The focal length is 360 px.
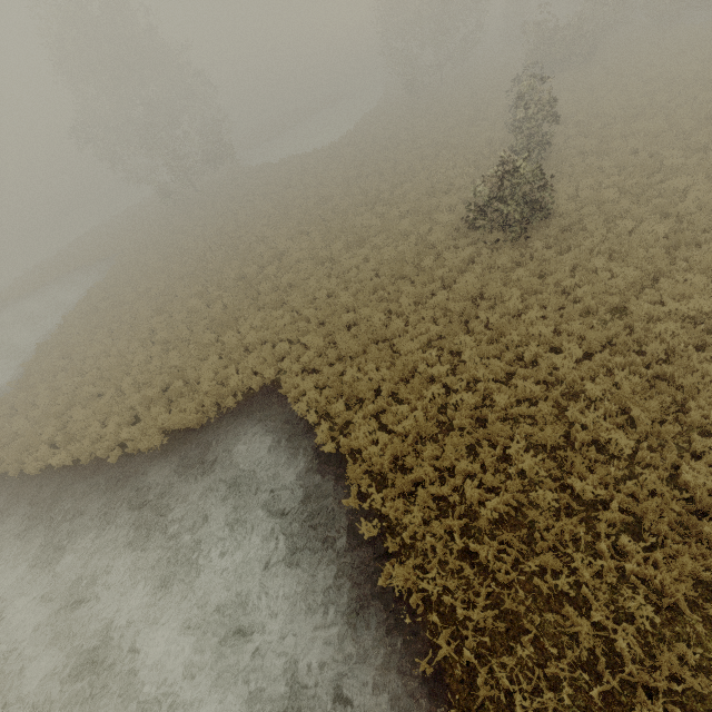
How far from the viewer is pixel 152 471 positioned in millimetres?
11781

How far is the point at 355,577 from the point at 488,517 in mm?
3071

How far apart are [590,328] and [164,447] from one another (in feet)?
46.1

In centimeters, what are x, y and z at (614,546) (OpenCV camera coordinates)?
(466, 344, 641)

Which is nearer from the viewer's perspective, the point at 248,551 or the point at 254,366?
the point at 248,551

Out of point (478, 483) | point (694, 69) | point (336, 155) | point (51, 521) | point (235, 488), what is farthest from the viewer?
point (336, 155)

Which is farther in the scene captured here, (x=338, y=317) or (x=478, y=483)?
(x=338, y=317)

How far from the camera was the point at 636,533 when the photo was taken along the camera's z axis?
21.1ft

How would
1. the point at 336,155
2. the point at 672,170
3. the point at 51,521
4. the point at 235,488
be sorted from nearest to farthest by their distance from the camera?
1. the point at 235,488
2. the point at 51,521
3. the point at 672,170
4. the point at 336,155

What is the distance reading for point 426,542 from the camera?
7.34 meters

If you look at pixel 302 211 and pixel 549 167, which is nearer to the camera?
pixel 549 167

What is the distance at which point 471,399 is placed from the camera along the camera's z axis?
904 cm

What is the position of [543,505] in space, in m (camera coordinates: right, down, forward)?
(3.73, 2.98, 7.09)

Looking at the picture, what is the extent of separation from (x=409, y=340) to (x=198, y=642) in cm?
938

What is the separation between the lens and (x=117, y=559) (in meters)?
9.89

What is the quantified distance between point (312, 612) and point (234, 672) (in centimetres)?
187

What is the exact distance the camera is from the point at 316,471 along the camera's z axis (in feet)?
31.8

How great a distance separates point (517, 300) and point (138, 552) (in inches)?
523

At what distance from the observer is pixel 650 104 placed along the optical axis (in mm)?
18906

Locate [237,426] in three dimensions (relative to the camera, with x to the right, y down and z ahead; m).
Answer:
(-3.99, 2.38, 11.98)

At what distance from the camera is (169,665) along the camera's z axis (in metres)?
7.64

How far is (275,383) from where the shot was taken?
12.9m
